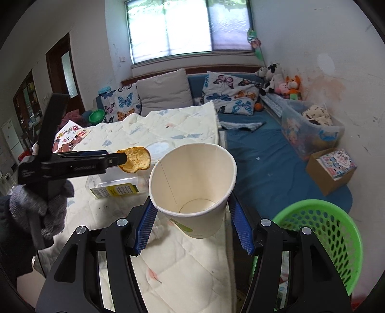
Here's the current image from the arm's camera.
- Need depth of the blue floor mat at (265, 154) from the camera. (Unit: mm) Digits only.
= 798
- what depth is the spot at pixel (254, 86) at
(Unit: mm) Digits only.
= 1353
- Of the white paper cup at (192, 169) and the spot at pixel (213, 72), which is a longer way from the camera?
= spot at pixel (213, 72)
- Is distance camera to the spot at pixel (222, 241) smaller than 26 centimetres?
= yep
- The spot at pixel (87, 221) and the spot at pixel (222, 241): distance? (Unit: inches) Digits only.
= 10.2
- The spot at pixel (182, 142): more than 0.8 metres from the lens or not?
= nope
